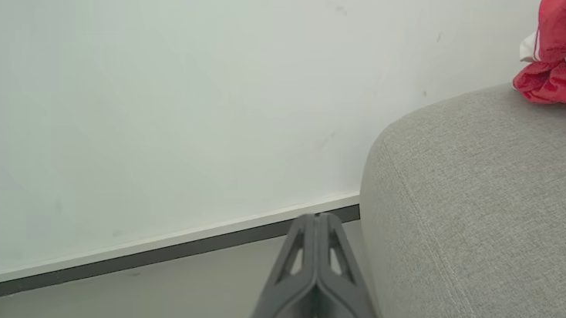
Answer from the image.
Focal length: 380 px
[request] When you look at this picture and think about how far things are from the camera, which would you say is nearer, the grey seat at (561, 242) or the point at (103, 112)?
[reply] grey seat at (561, 242)
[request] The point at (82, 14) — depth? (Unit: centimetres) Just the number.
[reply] 63.5
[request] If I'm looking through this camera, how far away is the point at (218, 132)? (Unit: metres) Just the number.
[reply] 0.726
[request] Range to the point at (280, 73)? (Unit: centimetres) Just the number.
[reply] 67.2
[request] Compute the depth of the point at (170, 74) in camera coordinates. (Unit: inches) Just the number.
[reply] 26.6
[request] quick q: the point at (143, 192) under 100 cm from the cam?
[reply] yes
